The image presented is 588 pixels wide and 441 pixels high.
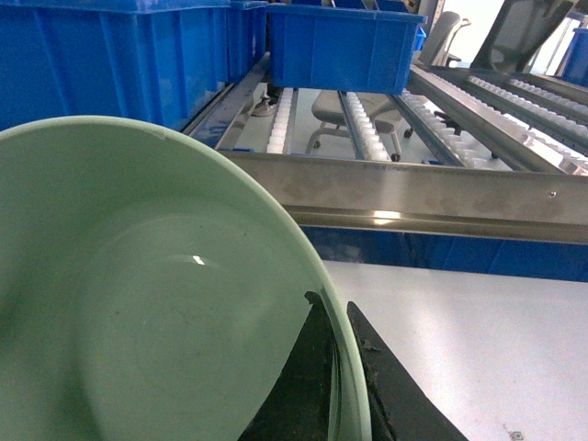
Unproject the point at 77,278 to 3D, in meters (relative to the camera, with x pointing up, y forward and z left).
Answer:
(-0.016, 0.118, 0.072)

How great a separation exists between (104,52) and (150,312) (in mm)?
372

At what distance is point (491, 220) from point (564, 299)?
7.31 inches

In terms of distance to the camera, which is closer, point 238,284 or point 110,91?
point 238,284

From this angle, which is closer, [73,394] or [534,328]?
[73,394]

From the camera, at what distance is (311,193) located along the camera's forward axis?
1.506 ft

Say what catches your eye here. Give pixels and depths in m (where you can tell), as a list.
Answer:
- blue bin (340, 47)
- pale green bowl (139, 304): 0.116 m
- office chair (329, 107)

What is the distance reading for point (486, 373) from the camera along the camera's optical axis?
43.7 cm

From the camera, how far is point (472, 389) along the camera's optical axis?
42.0 centimetres

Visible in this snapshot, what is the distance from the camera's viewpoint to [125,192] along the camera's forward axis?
10.3 cm

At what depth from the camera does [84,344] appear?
0.12 meters

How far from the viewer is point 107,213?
0.359 feet

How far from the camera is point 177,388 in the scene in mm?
113

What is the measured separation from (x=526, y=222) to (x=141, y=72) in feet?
1.66

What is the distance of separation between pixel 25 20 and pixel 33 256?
0.39 metres

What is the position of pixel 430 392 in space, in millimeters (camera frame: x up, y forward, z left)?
(-186, 413, -146)

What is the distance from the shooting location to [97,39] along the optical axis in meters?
0.37

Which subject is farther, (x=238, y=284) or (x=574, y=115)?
(x=574, y=115)
